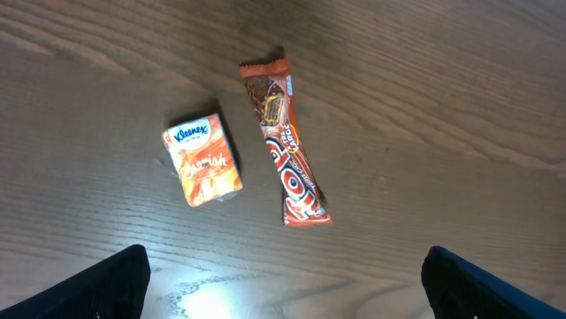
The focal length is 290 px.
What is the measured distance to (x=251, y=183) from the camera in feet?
1.002

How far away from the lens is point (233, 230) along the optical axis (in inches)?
11.95

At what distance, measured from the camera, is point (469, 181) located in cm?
38.4

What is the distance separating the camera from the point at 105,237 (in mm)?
271

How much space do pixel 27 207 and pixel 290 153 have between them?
0.797 ft

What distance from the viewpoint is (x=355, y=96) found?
0.330 metres

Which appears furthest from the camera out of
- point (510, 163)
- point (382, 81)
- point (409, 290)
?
point (510, 163)

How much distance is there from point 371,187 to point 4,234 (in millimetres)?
364

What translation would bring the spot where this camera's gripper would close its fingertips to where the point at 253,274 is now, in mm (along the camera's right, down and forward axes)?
(-34, 90, 217)

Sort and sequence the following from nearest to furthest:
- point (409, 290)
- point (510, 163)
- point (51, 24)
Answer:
point (51, 24) < point (409, 290) < point (510, 163)

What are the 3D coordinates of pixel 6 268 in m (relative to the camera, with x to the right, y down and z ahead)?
(-0.246, 0.096, 0.252)

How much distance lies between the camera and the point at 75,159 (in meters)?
0.260

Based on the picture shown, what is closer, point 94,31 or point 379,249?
point 94,31

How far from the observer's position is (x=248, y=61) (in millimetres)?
295

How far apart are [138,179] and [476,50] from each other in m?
0.435

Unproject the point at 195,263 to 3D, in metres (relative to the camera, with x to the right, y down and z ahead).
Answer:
(-0.092, 0.106, 0.296)

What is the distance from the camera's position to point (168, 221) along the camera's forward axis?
0.937 feet

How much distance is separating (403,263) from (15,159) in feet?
1.394

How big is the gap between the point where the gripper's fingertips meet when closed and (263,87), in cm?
21.1

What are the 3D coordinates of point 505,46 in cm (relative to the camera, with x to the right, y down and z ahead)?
(29.8, -15.4, 38.5)

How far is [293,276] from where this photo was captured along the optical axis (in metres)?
0.325

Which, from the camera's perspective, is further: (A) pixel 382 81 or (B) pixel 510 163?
(B) pixel 510 163

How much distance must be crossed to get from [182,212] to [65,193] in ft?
0.340

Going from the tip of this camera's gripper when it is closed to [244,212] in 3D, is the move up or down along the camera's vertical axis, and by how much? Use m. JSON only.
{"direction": "down", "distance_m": 0.021}

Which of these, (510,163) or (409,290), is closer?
(409,290)

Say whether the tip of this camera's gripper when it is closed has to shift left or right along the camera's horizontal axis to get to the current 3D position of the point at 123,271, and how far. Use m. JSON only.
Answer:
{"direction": "left", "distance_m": 0.045}

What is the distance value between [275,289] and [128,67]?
0.273m
